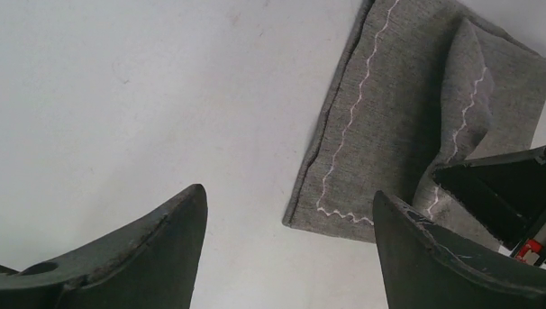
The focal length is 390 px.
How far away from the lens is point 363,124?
0.350m

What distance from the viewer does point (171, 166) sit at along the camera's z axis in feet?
0.990

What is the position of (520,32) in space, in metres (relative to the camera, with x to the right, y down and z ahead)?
(0.264, -0.130, 0.397)

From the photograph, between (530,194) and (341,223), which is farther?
(341,223)

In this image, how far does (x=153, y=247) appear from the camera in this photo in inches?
3.79

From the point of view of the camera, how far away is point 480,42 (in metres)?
0.377

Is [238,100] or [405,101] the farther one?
[405,101]

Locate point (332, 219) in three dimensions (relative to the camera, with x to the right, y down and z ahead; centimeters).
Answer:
(5.5, 6.0, 36.0)

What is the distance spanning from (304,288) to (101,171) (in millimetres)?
210

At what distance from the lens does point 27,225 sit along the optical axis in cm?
27.6

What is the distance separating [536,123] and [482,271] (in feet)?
1.479

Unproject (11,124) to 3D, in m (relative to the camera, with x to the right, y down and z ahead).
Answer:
(-0.172, -0.020, 0.261)

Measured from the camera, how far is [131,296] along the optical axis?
8.4 centimetres

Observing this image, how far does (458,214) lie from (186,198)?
0.346 m

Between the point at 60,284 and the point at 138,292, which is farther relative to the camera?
the point at 138,292

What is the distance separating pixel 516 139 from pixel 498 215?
212mm

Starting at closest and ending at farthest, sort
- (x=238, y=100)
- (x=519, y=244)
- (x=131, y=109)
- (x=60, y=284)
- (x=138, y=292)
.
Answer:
(x=60, y=284) < (x=138, y=292) < (x=519, y=244) < (x=131, y=109) < (x=238, y=100)

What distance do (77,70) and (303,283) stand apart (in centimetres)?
26.0

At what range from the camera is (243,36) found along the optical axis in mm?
300

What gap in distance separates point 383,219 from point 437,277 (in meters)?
0.047

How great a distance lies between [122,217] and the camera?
29.7 cm

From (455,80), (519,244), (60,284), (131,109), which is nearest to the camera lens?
(60,284)

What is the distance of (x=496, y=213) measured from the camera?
26.1 cm
